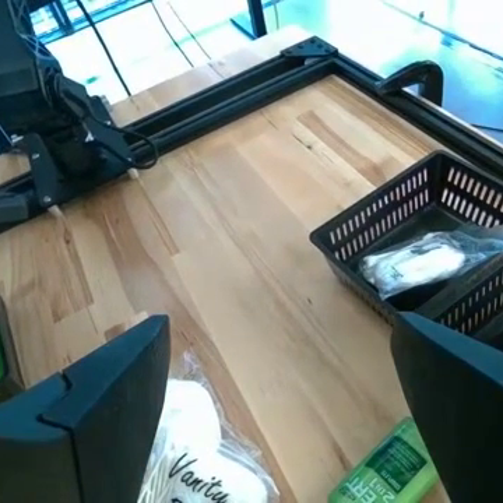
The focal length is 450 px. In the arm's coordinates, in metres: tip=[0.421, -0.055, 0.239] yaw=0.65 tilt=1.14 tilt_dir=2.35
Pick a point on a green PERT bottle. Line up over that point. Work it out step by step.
Green PERT bottle: at (394, 477)
Going straight down, the gripper lands: below the picture
Error right in the picture ≈ 0.025 m
Error up in the picture ≈ 0.029 m
Picture right, in the arm's axes = (cos(yaw), sin(yaw)) = (cos(0.65), sin(0.65)) = (0.796, 0.605)
Picture up, in the arm's axes = (-sin(yaw), cos(yaw)) = (-0.605, 0.796)
Move = error right × picture right + error up × picture up = 0.025 × (0.796, 0.605) + 0.029 × (-0.605, 0.796) = (0.002, 0.038) m
Target = tip + move = (0.421, -0.055) + (0.002, 0.038) = (0.423, -0.017) m
Distance to move = √(0.002² + 0.038²) = 0.038 m
Already lined up (within 0.02 m)? 0.038 ≥ 0.02, so no
